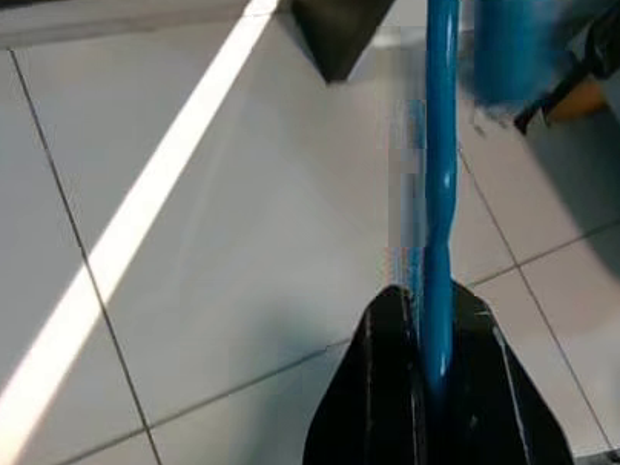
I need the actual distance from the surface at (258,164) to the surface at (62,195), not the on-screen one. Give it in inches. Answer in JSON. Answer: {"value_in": 9.6}
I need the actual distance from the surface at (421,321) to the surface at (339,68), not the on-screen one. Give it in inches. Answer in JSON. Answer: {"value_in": 34.0}
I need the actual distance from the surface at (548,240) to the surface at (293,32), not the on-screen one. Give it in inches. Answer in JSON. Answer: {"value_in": 20.0}
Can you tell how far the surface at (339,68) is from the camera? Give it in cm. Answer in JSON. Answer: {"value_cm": 90.3}
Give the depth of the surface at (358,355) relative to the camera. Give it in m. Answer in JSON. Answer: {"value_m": 0.082}
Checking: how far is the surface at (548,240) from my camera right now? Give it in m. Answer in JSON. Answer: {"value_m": 0.950}
